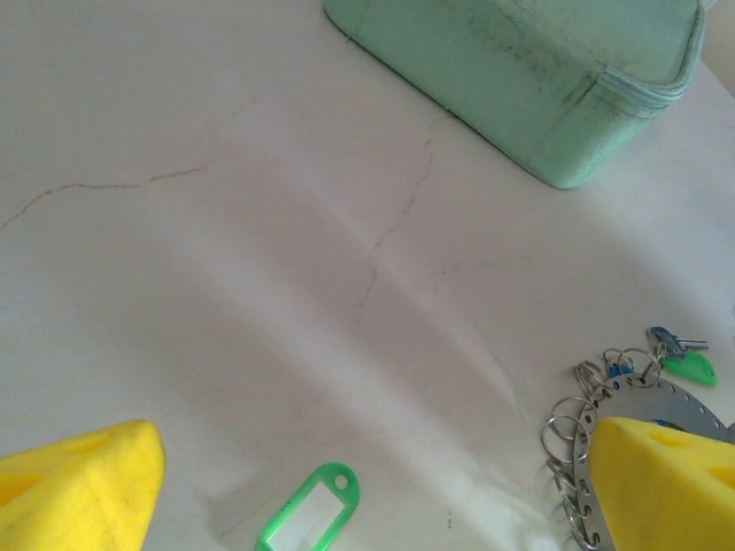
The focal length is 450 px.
<question>Would it be false to say the green-framed tag at (310, 524) is to the right of the green tag at (691, 366) from the camera's view?</question>
<answer>yes</answer>
<question>To grab the green tag at (691, 366) from the side while staying clear of the green-framed tag at (310, 524), approach from its left or right side, camera's view?</question>
<answer>right</answer>
<question>In pixel coordinates where y counts downward from the top row, which of the green-framed tag at (310, 524) or the green tag at (691, 366) has the larger y value?</question>
<answer>the green-framed tag</answer>
